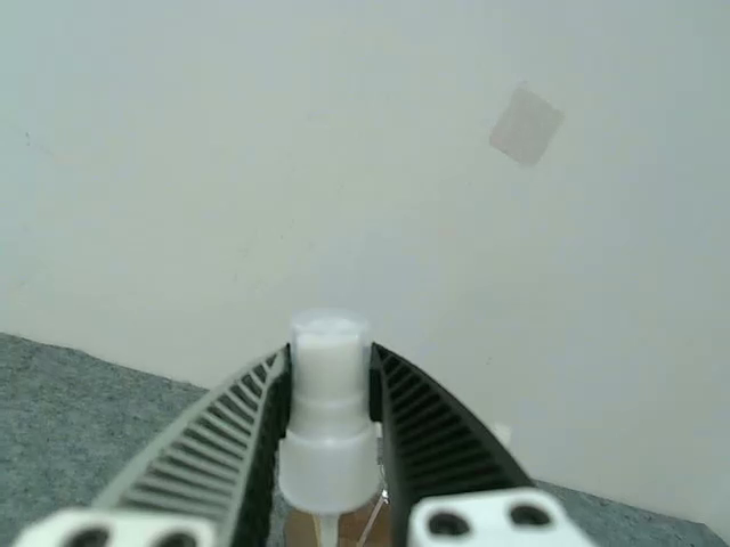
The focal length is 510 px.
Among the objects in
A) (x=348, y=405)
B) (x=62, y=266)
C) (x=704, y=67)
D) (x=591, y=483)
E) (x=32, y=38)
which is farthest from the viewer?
(x=591, y=483)

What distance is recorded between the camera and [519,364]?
1.884 feet

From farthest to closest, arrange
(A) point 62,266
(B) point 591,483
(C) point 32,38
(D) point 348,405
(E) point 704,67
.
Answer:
(B) point 591,483 → (E) point 704,67 → (A) point 62,266 → (C) point 32,38 → (D) point 348,405

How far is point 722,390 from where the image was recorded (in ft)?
2.109

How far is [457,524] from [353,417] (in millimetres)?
56

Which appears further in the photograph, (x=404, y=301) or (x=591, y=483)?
(x=591, y=483)

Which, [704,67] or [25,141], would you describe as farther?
[704,67]

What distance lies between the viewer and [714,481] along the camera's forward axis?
698 mm

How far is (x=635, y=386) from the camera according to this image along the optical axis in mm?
615

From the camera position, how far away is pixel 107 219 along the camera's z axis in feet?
1.462

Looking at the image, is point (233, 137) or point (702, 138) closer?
point (233, 137)

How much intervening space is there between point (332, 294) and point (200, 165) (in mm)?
170

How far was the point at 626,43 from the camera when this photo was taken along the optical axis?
0.476 m

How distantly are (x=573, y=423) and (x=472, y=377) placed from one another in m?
0.152

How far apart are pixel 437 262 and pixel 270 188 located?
0.586 ft

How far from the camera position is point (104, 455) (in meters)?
0.387

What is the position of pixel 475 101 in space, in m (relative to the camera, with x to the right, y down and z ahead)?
(0.101, -0.157, 0.469)

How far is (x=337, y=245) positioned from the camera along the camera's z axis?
0.490 metres

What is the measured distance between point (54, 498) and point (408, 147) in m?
0.384

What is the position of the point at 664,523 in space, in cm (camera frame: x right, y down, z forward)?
(39.0, 32.3, 66.7)

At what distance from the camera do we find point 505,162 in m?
0.493

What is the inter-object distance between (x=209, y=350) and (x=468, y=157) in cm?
31.0

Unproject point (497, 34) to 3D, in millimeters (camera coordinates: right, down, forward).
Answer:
(118, -211, 454)
